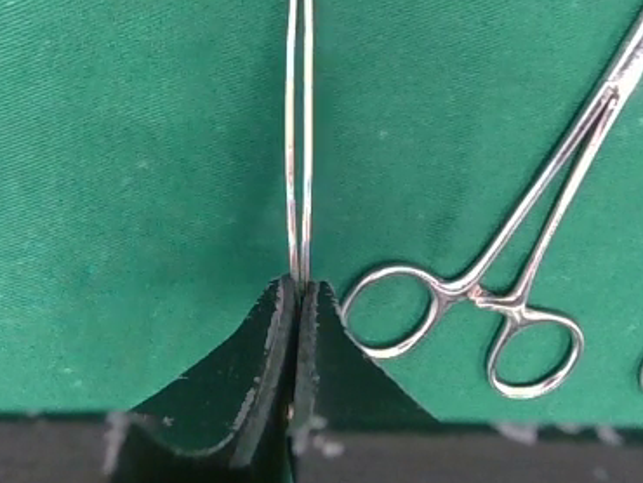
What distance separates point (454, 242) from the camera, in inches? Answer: 6.3 in
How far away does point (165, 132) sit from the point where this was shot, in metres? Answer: 0.139 m
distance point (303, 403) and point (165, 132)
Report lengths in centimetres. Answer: 7.6 cm
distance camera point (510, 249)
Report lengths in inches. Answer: 6.4 in
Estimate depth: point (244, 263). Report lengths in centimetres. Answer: 15.7 cm
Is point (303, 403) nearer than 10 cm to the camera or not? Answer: yes
